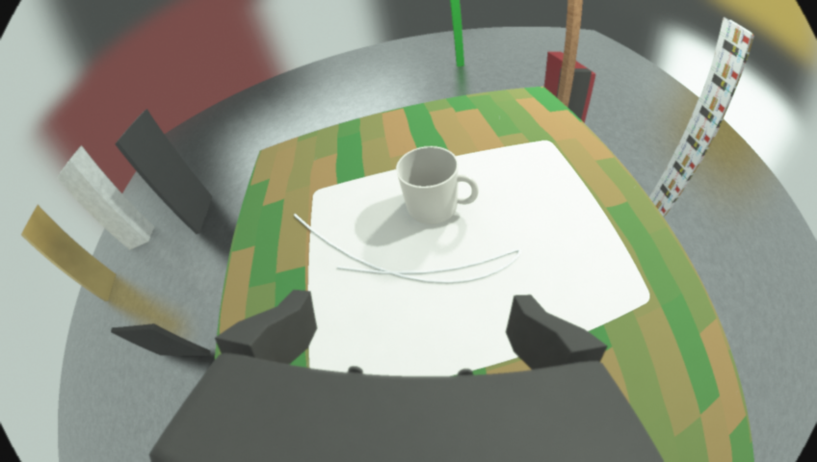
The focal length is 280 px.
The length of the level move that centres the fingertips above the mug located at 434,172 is 8.8 inches.
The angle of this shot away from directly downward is 37°.
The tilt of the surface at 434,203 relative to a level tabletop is 88°.
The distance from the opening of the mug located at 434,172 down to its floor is 2.8 inches.
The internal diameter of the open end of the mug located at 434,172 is 2.9 inches.
